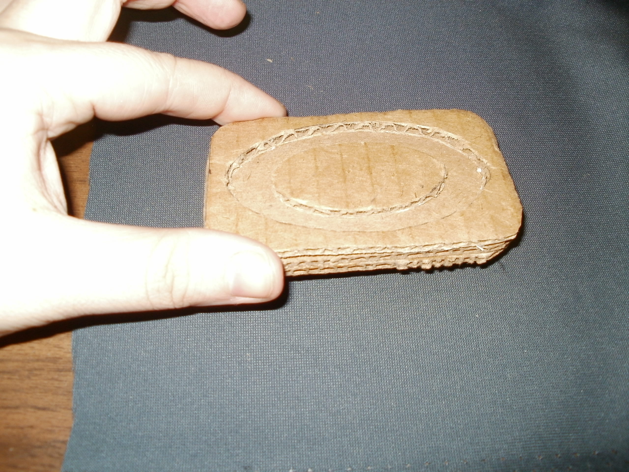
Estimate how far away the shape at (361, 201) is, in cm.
19.7
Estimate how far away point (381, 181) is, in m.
0.192
